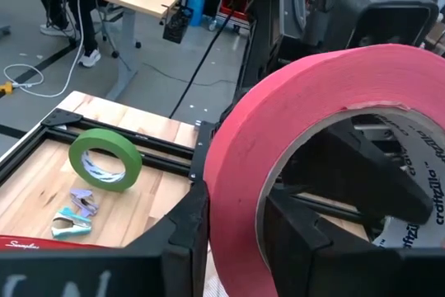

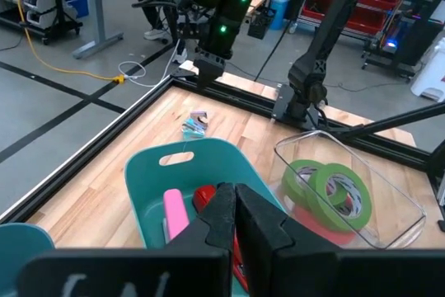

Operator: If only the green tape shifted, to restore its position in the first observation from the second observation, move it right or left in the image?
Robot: Left
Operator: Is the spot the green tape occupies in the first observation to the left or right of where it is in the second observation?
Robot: Left
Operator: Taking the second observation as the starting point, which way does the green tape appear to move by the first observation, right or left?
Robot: Left
